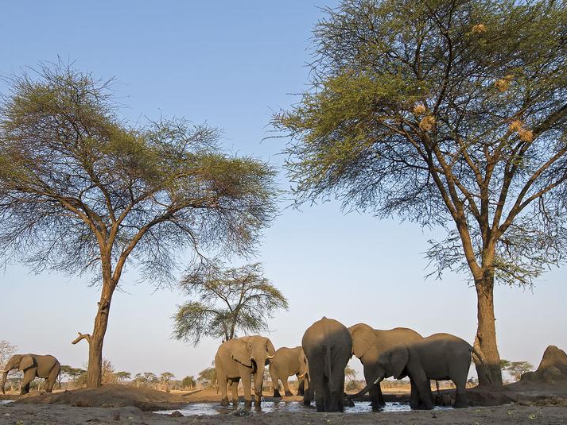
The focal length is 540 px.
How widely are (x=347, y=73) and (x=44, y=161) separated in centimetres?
1032

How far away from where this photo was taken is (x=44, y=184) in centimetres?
1739

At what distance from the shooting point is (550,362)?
14870 mm

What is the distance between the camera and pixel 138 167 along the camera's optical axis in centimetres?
1754

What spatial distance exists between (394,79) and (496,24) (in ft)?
10.3

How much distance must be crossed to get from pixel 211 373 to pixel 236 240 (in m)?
30.9

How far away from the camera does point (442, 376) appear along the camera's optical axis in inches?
515

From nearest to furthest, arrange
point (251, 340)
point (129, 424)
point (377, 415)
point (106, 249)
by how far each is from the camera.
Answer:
point (129, 424), point (377, 415), point (251, 340), point (106, 249)

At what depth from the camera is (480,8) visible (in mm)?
14379

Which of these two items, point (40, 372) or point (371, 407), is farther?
point (40, 372)

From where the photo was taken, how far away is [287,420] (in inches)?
310

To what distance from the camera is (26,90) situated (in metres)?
16.9

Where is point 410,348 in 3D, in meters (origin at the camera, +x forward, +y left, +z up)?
(13.38, -3.08, -3.32)

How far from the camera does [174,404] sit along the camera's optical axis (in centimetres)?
1539

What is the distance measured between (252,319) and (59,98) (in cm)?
2174

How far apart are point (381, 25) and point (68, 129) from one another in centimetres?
1030

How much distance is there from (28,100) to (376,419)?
14.4 meters

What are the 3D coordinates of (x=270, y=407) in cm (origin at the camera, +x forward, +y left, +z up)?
(1406, 35, -513)

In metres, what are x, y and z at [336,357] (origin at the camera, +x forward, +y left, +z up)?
(12.33, -1.19, -3.29)

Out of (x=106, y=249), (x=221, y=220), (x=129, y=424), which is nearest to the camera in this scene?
(x=129, y=424)

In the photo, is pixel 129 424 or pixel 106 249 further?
pixel 106 249

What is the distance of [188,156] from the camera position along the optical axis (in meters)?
19.9

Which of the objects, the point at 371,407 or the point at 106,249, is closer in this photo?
the point at 371,407
